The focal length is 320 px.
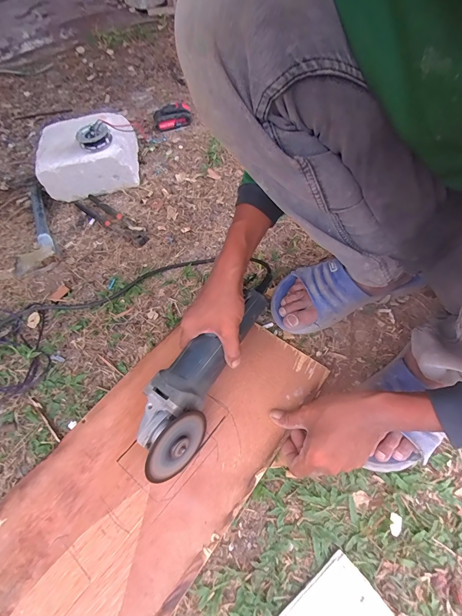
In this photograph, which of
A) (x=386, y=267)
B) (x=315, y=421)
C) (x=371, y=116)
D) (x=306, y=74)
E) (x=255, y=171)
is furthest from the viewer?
(x=386, y=267)

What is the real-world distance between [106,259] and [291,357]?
1.363 feet

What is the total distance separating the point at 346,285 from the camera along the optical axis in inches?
19.59

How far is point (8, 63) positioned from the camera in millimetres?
1238

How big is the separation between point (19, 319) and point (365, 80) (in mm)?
605

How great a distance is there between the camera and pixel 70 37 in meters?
1.30

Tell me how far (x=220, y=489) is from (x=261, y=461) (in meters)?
0.07

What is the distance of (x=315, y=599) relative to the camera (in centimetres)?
35.1

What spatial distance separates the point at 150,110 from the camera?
100.1cm

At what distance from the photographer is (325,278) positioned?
1.732 ft

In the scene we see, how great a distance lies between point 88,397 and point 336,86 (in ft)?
1.65

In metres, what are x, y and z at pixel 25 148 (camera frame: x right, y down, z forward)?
(-0.613, -0.477, 0.941)

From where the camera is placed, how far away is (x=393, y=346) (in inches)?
20.35

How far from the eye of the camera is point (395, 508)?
1.322 feet

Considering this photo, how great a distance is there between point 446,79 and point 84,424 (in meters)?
0.53

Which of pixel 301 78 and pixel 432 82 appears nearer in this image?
pixel 432 82

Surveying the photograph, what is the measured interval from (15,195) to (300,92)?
848mm

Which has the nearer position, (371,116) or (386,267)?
(371,116)

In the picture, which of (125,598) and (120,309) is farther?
(120,309)

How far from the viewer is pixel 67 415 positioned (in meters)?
0.48

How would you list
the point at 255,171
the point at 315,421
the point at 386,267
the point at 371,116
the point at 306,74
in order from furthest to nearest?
the point at 386,267, the point at 315,421, the point at 255,171, the point at 371,116, the point at 306,74

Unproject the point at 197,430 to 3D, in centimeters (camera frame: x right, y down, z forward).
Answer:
(-4.4, 16.0, 41.2)

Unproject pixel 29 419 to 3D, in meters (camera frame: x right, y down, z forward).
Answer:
(-0.302, 0.167, 0.471)
